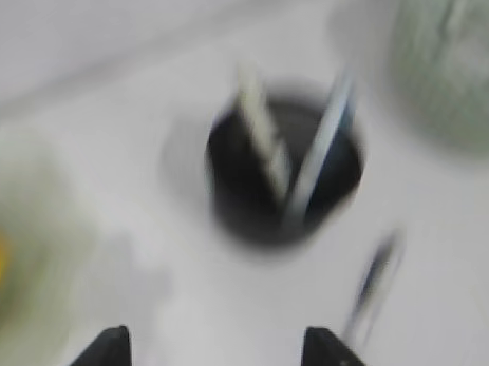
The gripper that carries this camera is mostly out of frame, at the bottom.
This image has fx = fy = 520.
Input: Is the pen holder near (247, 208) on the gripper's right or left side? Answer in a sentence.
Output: The lateral correction needed for the pen holder near (247, 208) is to the right.
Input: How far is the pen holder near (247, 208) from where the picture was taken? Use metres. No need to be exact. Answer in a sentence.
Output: The z-distance from the camera to the pen holder near (247, 208) is 0.28 m.
